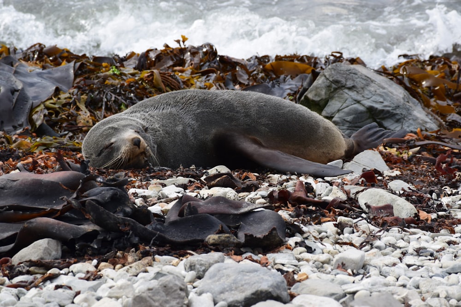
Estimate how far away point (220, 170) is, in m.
16.48
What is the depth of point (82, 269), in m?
14.20
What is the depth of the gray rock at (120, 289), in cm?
1224.9
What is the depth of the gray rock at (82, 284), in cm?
1314.1
